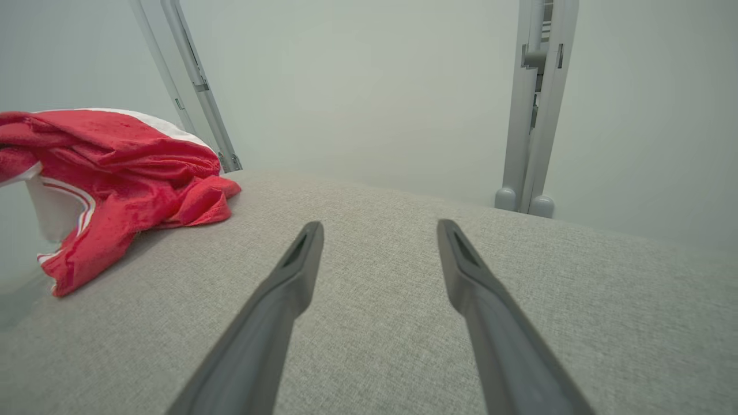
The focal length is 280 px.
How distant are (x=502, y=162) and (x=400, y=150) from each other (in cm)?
22.9

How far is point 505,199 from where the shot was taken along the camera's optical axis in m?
0.58

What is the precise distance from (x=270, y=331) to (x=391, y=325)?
137 mm

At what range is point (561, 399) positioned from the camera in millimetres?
53

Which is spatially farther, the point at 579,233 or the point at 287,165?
the point at 287,165

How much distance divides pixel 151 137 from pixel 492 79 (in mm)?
528

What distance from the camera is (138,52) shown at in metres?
0.87

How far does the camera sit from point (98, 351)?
20.8cm

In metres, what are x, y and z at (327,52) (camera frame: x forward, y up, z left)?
(0.669, 0.365, 0.101)

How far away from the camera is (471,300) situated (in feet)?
0.26

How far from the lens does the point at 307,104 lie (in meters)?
0.79

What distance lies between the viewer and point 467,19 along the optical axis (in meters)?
0.48

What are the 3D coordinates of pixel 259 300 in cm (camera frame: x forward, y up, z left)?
(7.3, -2.4, 2.8)

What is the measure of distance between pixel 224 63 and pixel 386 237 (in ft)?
3.05

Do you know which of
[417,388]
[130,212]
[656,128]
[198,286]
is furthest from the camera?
[656,128]

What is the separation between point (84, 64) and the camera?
80.5 centimetres

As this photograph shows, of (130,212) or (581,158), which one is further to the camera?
(581,158)

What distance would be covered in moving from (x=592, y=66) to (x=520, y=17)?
0.435 ft

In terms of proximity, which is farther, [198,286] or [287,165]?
[287,165]

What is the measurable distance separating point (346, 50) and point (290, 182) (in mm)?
374

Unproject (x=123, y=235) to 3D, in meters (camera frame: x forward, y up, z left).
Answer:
(0.298, -0.030, 0.264)

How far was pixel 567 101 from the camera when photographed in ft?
1.46

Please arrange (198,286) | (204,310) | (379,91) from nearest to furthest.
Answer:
(204,310) → (198,286) → (379,91)
